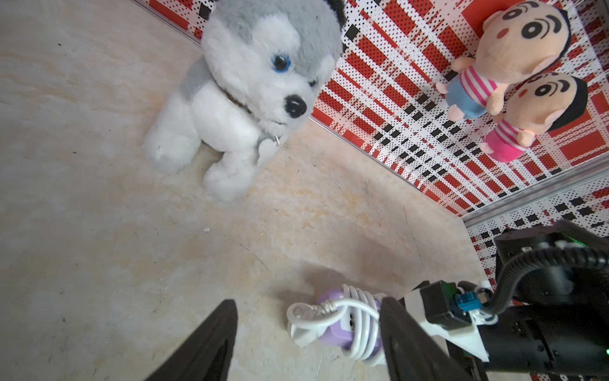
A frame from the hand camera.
- Quick one: depth of point (x=144, y=196)?
- about 22.8cm
- Quick one: depth of the white plug at pixel (x=303, y=316)?
- about 22.4cm
- Quick one: depth of point (x=92, y=219)?
- about 19.5cm
- Quick one: depth of point (x=399, y=109)?
- about 54.2cm
